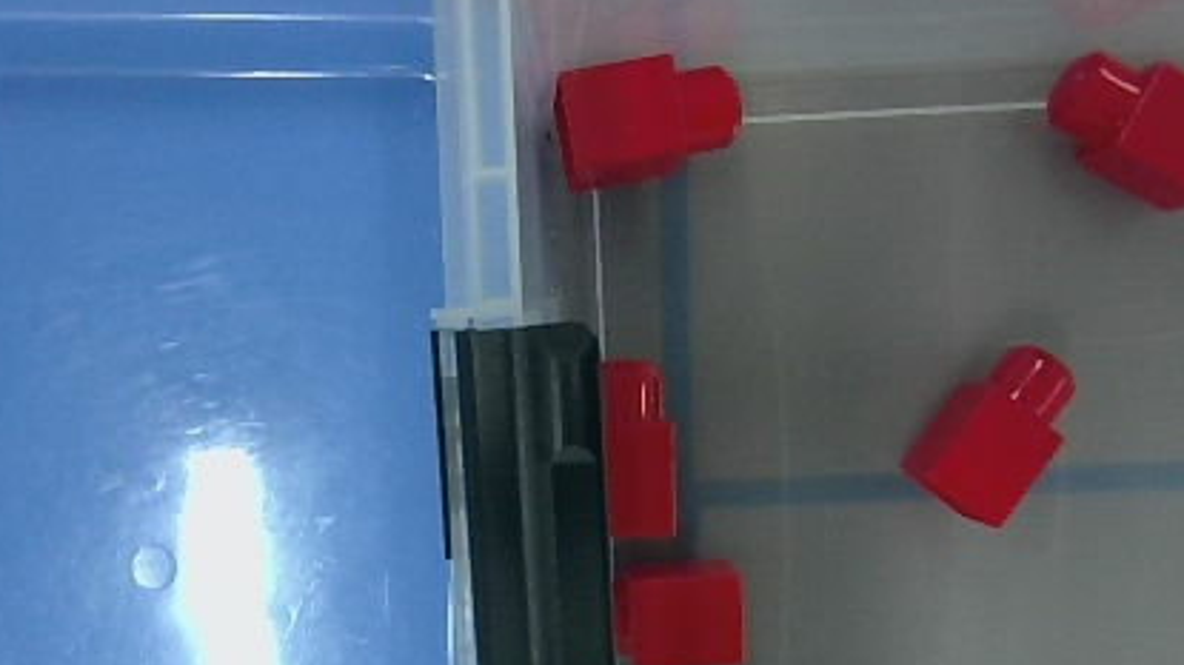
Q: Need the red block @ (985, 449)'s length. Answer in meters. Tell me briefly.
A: I'd guess 0.058 m.
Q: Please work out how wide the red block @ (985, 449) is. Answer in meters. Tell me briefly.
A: It measures about 0.037 m.
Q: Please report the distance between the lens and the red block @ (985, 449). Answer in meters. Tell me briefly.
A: It's about 0.429 m away.
